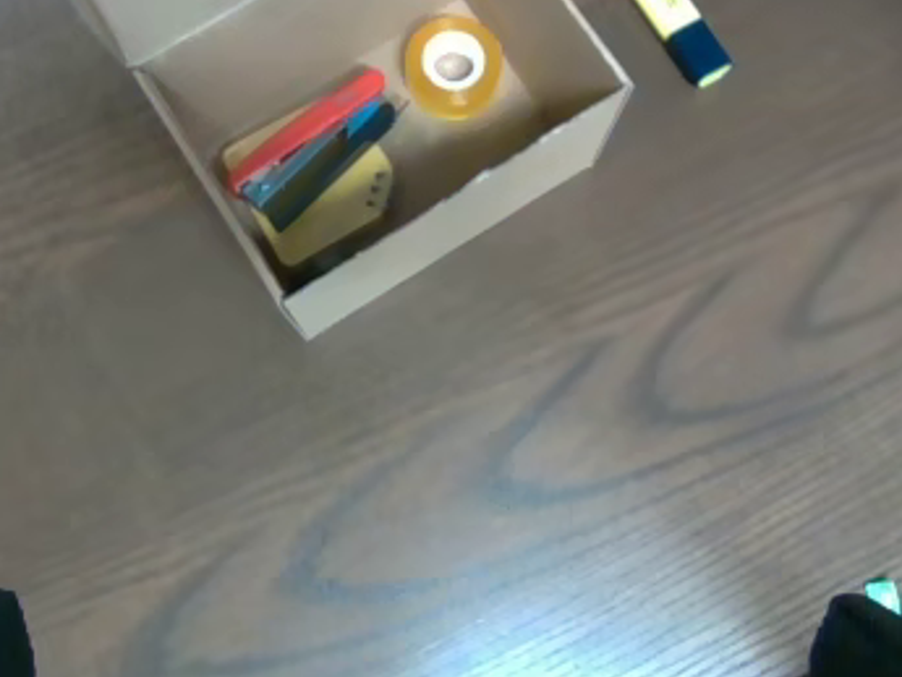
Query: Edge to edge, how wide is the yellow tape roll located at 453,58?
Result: My estimate is 5.6 cm.
